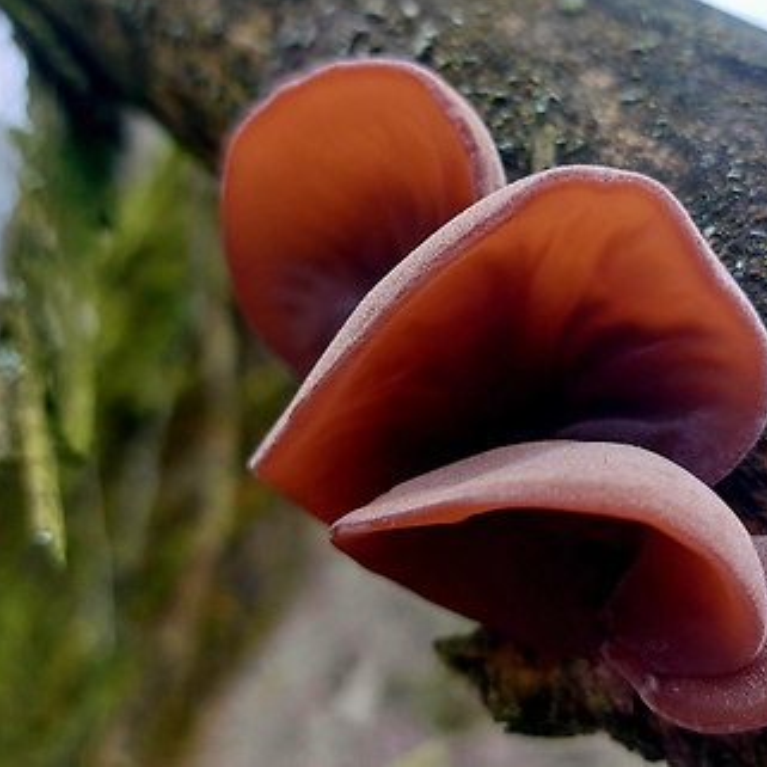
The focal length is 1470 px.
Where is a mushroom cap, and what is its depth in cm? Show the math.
Position in the image: (534, 347)
Edges: (256, 452), (739, 290)
Apparent size = √((739 − 256)² + (452 − 290)²) = 509 px
Actual size ≈ 5.0 cm
Depth = focal length × actual size / apparent size = 1470 × 5.0 / 509 = 14.4 cm
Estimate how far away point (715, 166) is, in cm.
17.2
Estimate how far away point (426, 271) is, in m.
0.13
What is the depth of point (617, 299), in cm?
14.4
